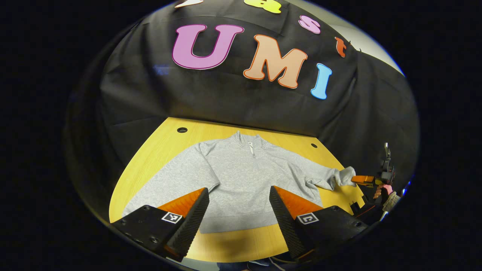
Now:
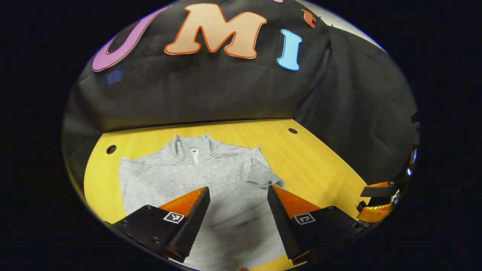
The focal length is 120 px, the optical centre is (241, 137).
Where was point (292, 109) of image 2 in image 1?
[317, 130]
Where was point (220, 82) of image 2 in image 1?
[272, 103]
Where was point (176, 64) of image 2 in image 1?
[246, 83]
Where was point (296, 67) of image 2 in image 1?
[324, 97]
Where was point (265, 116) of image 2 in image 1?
[296, 130]
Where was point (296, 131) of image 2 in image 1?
[316, 146]
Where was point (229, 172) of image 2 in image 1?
[270, 158]
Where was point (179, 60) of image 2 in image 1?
[249, 81]
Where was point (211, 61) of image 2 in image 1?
[268, 87]
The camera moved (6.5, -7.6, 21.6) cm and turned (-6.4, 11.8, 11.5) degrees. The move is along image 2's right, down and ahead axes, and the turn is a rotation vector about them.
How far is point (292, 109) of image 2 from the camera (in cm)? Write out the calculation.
In image 1: (317, 130)
Lens distortion: too large to triangulate
Estimated depth ≈ 61.2 cm
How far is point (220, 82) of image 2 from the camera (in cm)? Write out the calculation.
In image 1: (272, 103)
Lens distortion: too large to triangulate
Estimated depth ≈ 39.0 cm
